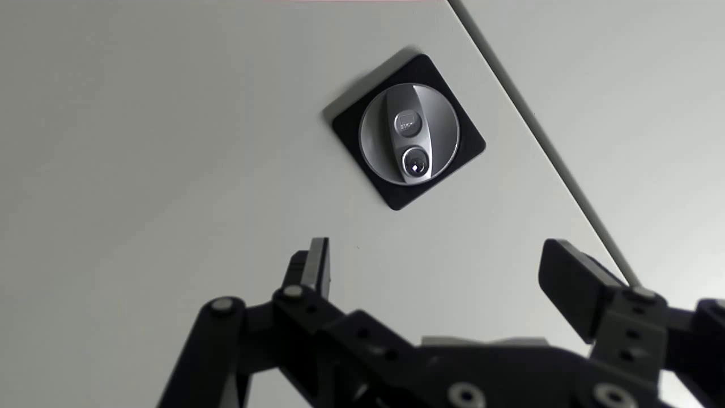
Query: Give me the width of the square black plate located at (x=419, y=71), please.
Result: 8.6 cm
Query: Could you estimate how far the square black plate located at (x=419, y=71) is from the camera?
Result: 28.1 cm
